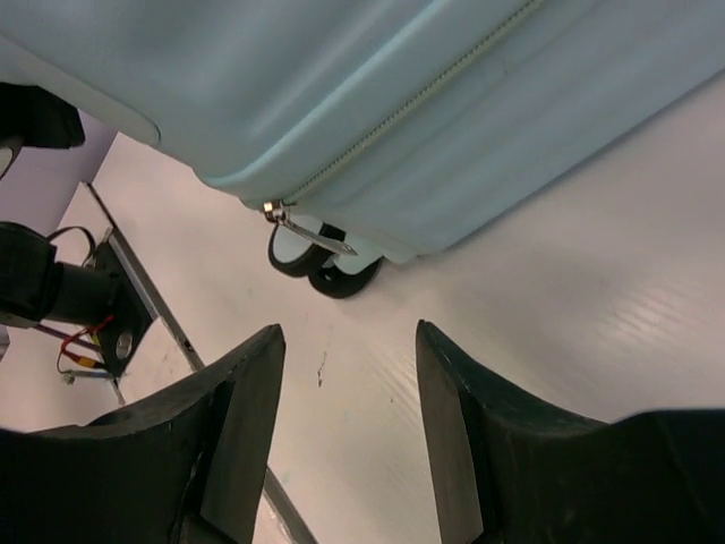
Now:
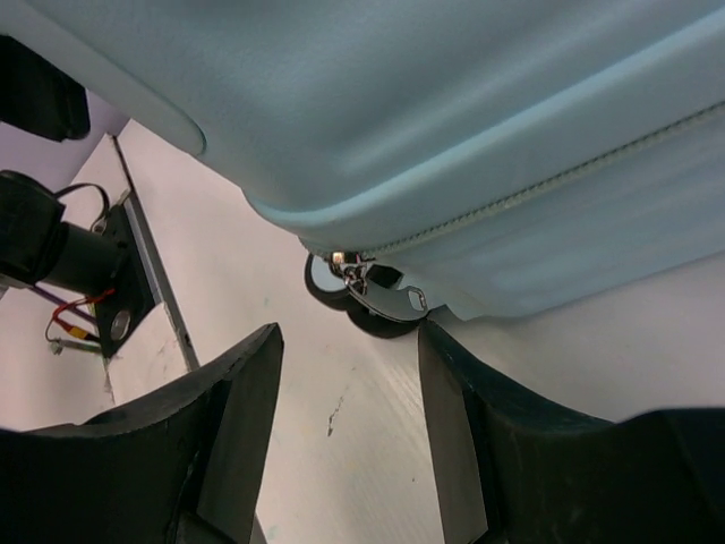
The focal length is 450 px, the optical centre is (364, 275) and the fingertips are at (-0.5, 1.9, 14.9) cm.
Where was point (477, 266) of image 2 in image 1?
[383, 206]
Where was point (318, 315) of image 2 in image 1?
[291, 290]
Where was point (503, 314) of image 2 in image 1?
[428, 251]
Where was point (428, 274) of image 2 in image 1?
[347, 218]
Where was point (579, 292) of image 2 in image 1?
[483, 218]
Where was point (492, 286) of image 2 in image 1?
[405, 224]
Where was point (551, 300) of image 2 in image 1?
[461, 230]
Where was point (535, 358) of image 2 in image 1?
[469, 294]
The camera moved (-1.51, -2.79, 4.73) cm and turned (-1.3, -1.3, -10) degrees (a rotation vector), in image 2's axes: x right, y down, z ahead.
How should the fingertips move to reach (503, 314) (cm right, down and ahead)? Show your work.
Same point in image 1: (428, 251)
Lens distortion: small
With the camera's turn undone = (428, 251) rotated by (1.3, 1.3, 10) degrees = (443, 253)
Shift in y = 253 - 314 = -61 px
Pixels from centre = 253 - 275 = -22 px
Depth = (focal length · move down - pixels from centre · move ahead) / shift = (450 · (-2.79) - (-22) · 4.73) / (-61) = (-1255.5 - (-104.06)) / (-61) = -1151.44 / (-61) = 18.9 cm
Right of the camera = (x - centre x) · depth / focal length = (503 - 364) · 18.9 / 450 = 5.8 cm
Down from the camera = (y - centre y) · depth / focal length = (314 - 275) · 18.9 / 450 = 1.6 cm
Offset = (right, down, depth) - fingertips = (5.8, 1.6, 18.9) - (-0.5, 1.9, 14.9) = (6.3, -0.3, 4.0) cm
If I closed now, would that point be between the fingertips? no
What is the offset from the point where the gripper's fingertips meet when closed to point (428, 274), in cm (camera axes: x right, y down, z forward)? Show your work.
Same point in image 1: (347, 218)
Lens distortion: small
With the camera's turn undone = (347, 218) rotated by (1.3, 1.3, 10) degrees = (368, 206)
Shift in y = 206 - 274 = -68 px
Pixels from centre = 206 - 275 = -69 px
Depth = (focal length · move down - pixels from centre · move ahead) / shift = (450 · (-2.79) - (-69) · 4.73) / (-68) = (-1255.5 - (-326.37)) / (-68) = -929.13 / (-68) = 13.7 cm
Right of the camera = (x - centre x) · depth / focal length = (428 - 364) · 13.7 / 450 = 1.9 cm
Down from the camera = (y - centre y) · depth / focal length = (274 - 275) · 13.7 / 450 = 0.0 cm
Offset = (right, down, depth) - fingertips = (1.9, 0.0, 13.7) - (-0.5, 1.9, 14.9) = (2.4, -1.9, -1.2) cm
If I closed now, would that point be between the fingertips? no
